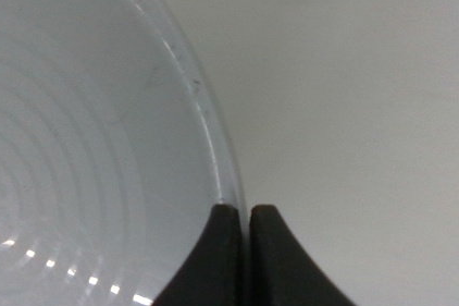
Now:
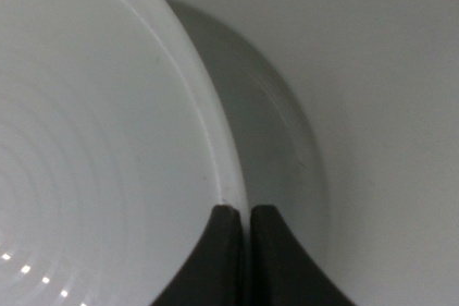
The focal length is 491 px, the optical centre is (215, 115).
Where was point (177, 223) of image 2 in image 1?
out of view
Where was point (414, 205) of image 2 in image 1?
[249, 116]
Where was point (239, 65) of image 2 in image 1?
hidden
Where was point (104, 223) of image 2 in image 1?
out of view
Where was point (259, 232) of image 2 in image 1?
on the gripper
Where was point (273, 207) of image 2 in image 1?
on the gripper
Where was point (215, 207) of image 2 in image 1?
on the gripper
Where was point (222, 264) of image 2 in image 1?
on the gripper
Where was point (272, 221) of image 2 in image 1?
on the gripper
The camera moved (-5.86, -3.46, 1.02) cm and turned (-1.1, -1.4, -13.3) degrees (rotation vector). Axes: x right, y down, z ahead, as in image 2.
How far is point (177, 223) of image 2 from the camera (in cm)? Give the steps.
In image 1: out of view, so can't triangulate
Depth by eye ≈ 13.3 cm
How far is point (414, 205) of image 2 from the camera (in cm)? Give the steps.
In image 1: (249, 116)
Lens distortion: small
Without the rotation = (249, 116) rotated by (1.1, 1.4, 13.3) degrees = (261, 116)
Parallax in x = 261 - 414 = -153 px
Pixels from centre = 261 - 215 = 46 px
Depth = (focal length × move right - pixels from centre × move ahead) / parallax = (491 × (-5.86) - 46 × 1.02) / (-153) = (-2877.26 - 46.92) / (-153) = -2924.18 / (-153) = 19.1 cm
